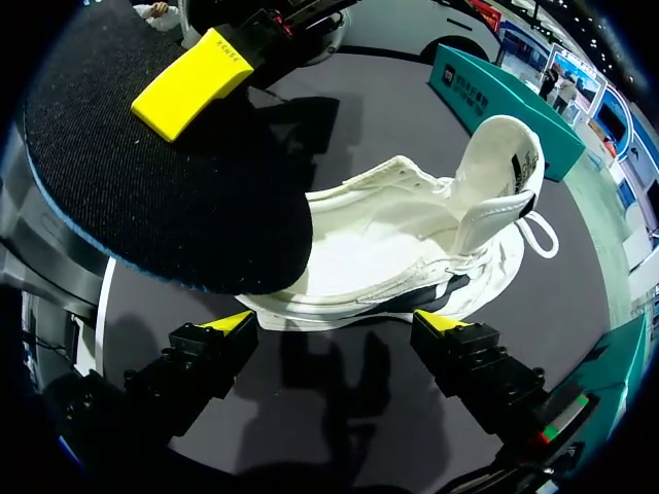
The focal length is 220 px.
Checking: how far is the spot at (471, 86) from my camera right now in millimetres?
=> 304 mm
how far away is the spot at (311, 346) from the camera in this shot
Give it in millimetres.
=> 175 mm
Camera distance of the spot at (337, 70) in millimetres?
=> 489 mm
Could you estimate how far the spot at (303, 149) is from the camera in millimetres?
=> 298 mm
